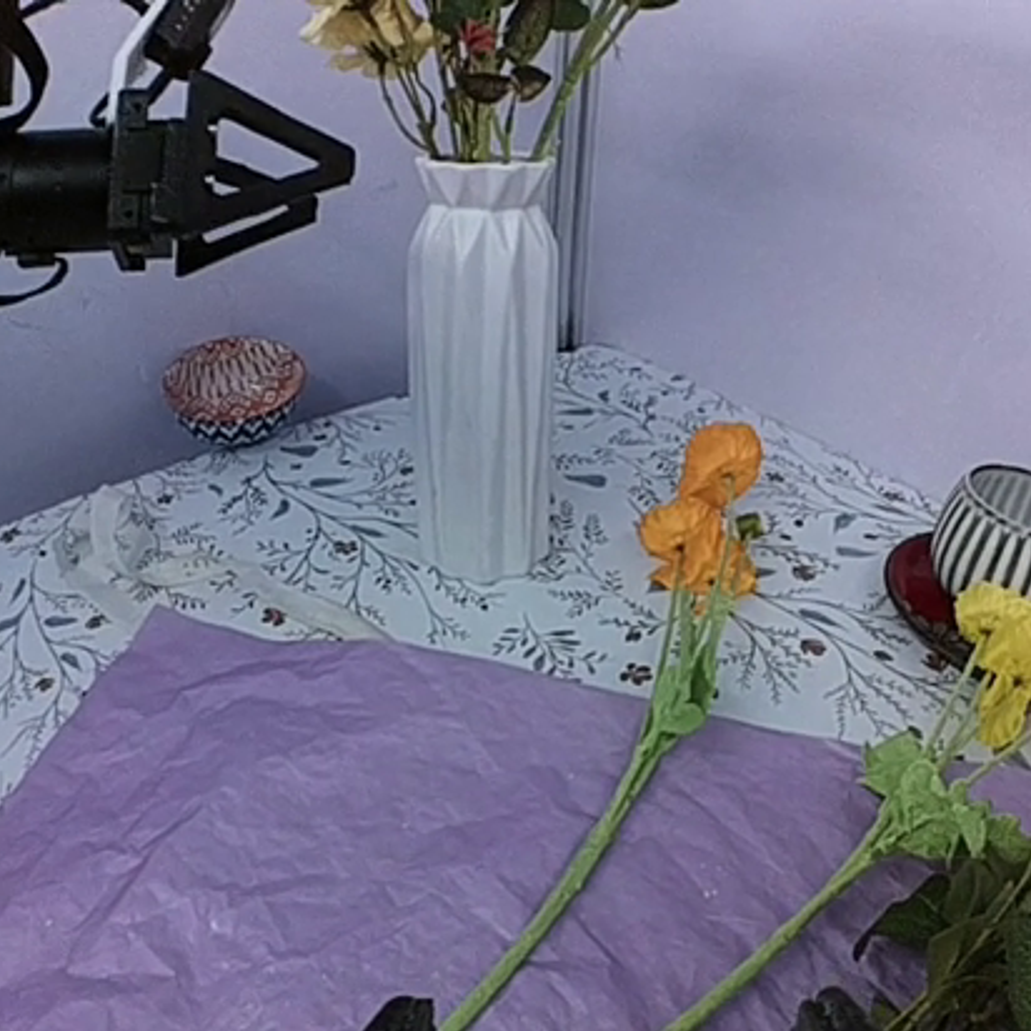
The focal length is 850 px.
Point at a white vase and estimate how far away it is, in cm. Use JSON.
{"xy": [481, 269], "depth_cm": 39.2}
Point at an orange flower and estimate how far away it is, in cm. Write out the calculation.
Pixel: (726, 451)
Opposite edges: (687, 457), (759, 470)
Apparent span = sqrt((759 - 687)^2 + (470 - 457)^2) = 73 px
Physical span: about 4.7 cm
Distance = focal length * physical span / apparent span = 850 * 4.7 / 73 = 54.7 cm
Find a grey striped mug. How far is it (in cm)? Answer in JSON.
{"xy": [1014, 531], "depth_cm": 43.5}
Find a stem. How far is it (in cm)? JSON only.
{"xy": [691, 1019], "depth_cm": 27.6}
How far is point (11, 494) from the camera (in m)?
0.570
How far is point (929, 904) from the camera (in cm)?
30.5
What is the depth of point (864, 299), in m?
0.609
